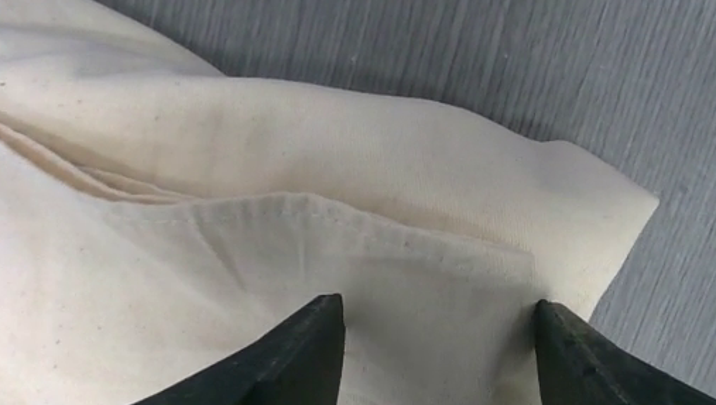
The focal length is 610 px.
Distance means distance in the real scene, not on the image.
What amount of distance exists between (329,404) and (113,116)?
82 millimetres

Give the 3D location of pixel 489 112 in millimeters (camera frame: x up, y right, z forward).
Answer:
(31, 45, 206)

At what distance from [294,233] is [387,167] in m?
0.026

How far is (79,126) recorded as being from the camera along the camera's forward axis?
15.0 cm

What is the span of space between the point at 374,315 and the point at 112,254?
0.068m

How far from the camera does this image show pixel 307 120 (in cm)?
14.5

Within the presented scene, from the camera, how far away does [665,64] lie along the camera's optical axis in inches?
7.52

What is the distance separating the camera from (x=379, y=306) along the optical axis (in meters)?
0.138

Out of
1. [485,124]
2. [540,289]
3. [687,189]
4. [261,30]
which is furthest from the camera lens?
[261,30]

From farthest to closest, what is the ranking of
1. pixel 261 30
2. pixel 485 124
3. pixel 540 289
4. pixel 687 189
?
pixel 261 30 → pixel 687 189 → pixel 485 124 → pixel 540 289

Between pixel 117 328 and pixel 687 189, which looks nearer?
pixel 117 328

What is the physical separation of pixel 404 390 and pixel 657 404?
7.3cm

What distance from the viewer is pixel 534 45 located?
200mm

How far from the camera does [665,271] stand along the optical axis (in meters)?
0.201

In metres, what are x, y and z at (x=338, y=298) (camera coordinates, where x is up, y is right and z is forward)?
(-0.022, -0.004, 0.140)

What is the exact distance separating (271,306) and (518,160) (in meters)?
0.070

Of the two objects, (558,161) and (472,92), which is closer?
(558,161)

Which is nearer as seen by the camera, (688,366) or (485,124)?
(485,124)

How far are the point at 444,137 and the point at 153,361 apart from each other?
0.098 meters

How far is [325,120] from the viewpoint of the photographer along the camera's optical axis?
0.476 ft

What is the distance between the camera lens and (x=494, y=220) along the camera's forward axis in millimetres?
135

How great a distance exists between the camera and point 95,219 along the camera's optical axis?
0.153 meters

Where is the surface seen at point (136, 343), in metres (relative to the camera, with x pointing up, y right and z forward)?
(-0.038, -0.058, 0.170)
